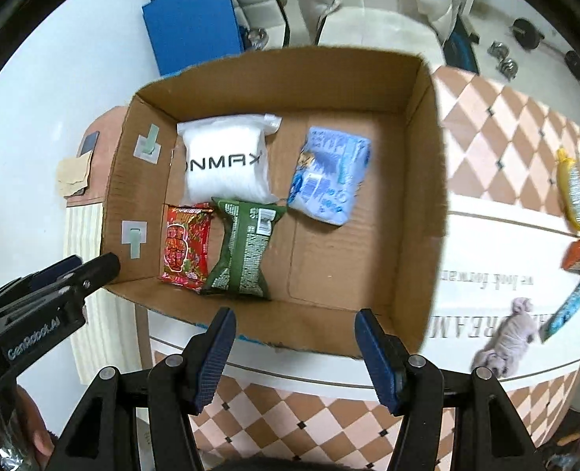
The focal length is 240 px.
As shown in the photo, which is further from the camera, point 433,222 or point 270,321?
point 270,321

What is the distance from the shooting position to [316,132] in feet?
0.783

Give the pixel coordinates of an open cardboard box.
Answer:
(422, 203)

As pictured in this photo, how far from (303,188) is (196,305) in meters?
0.164

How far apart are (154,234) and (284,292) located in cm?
20.3

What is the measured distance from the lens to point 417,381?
0.057 m

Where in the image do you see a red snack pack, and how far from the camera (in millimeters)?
[186, 247], 262 millimeters

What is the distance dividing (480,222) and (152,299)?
386mm

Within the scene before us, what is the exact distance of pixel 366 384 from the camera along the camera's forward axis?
9.94 inches

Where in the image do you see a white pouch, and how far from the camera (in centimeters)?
[225,166], 24.3 centimeters

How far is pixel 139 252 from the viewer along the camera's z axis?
0.286 m

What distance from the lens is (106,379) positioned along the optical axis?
0.052m

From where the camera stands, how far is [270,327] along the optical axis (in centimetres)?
19.1

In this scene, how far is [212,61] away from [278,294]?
0.889 feet

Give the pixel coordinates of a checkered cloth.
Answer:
(493, 113)

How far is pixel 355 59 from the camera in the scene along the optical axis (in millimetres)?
176

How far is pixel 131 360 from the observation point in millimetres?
347

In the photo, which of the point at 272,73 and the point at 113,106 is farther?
the point at 113,106

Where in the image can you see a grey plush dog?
(505, 337)

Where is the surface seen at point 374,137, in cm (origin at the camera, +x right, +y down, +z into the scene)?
(9.9, -11.7, 25.8)

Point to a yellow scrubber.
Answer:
(572, 197)

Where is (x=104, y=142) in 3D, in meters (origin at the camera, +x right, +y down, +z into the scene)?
(-0.416, -0.216, 0.398)

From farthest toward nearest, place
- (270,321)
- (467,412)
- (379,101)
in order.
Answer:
(379,101)
(270,321)
(467,412)
